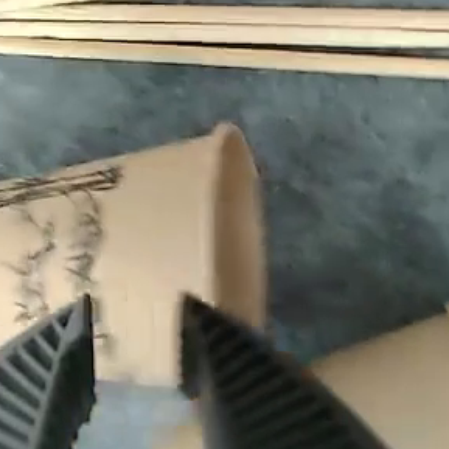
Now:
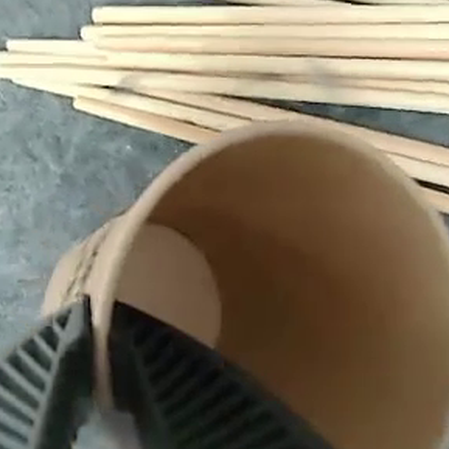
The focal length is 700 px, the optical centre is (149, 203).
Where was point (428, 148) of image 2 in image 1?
[276, 12]
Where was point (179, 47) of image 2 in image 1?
out of view
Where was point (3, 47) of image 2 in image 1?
out of view
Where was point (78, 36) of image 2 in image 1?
out of view
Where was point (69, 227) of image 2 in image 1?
out of view
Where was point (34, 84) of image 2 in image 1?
out of view
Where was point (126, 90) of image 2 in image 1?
out of view
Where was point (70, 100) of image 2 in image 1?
out of view
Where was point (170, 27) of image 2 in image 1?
out of view
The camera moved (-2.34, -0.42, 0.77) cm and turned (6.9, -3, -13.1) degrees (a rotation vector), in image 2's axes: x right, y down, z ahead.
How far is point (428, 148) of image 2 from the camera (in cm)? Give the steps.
Same point in image 1: (276, 12)
Lens distortion: small
Corrected for the turn = (276, 12) rotated by (-6.9, 3, 13.1) degrees = (341, 135)
Shift in x = 341 − 428 = -87 px
Pixels from centre = 341 − 149 = 192 px
Depth = (focal length × move right − pixels from centre × move ahead) ÷ shift = (700 × (-2.34) − 192 × 0.77) ÷ (-87) = (-1638 − 147.84) ÷ (-87) = -1785.84 ÷ (-87) = 20.5 cm
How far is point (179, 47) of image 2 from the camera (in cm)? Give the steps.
Same point in image 1: out of view, so can't triangulate
Estimated depth ≈ 23.1 cm
